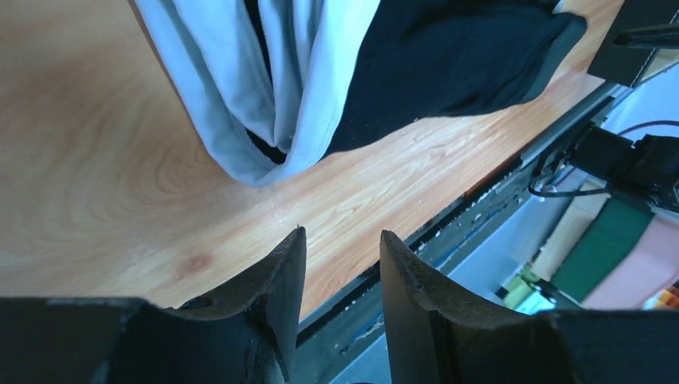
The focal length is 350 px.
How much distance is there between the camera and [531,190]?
0.451 meters

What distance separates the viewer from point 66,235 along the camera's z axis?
11.2 centimetres

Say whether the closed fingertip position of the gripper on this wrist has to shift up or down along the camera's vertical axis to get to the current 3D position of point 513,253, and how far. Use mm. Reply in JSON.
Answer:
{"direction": "down", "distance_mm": 102}

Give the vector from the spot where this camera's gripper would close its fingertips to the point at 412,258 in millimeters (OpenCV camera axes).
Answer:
(23, 3, -40)

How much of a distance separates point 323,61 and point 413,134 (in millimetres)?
127

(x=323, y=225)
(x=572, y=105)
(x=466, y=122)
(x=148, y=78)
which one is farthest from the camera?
(x=572, y=105)

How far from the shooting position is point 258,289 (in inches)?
3.28

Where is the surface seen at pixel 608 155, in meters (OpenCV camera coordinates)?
(0.351, -0.053, 0.457)

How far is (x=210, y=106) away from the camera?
11.8cm

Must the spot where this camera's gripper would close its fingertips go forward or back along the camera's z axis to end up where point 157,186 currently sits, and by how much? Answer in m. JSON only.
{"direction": "back", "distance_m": 0.025}

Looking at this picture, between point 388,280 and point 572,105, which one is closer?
point 388,280

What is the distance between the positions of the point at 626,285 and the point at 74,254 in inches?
38.43

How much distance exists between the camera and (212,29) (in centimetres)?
10.0

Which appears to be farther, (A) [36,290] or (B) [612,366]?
(A) [36,290]

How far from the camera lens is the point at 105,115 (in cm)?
10.1

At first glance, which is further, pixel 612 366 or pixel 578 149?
pixel 578 149

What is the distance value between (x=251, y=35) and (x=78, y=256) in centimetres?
9.6

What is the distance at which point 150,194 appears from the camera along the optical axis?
4.89 inches

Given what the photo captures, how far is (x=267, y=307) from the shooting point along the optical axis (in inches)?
2.80

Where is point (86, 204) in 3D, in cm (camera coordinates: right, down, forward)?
(-8.4, 0.3, 11.1)

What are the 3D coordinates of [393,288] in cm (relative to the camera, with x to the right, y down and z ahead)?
(1.4, 2.8, 10.5)

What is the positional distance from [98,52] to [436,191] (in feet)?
0.810

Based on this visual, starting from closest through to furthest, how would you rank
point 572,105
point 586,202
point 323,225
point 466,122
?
point 323,225 < point 466,122 < point 572,105 < point 586,202

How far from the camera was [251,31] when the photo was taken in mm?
109

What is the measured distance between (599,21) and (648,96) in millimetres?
488

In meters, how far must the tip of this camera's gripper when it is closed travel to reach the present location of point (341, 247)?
0.089

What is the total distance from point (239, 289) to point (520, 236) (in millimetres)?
679
